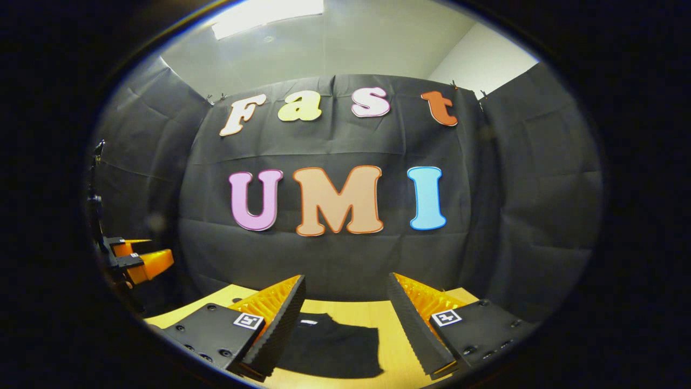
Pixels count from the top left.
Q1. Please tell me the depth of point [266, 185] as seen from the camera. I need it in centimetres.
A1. It's roughly 71.8 cm from the lens.

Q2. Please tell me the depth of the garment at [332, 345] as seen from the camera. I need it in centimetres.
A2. It's roughly 35.5 cm from the lens.

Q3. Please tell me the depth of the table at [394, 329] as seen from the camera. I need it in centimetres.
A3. It's roughly 43.6 cm from the lens.

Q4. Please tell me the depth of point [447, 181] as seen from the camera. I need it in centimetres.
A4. It's roughly 66.1 cm from the lens.

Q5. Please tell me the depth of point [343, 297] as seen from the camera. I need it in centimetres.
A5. It's roughly 67.3 cm from the lens.

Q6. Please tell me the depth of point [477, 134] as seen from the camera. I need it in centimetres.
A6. It's roughly 64.9 cm from the lens.

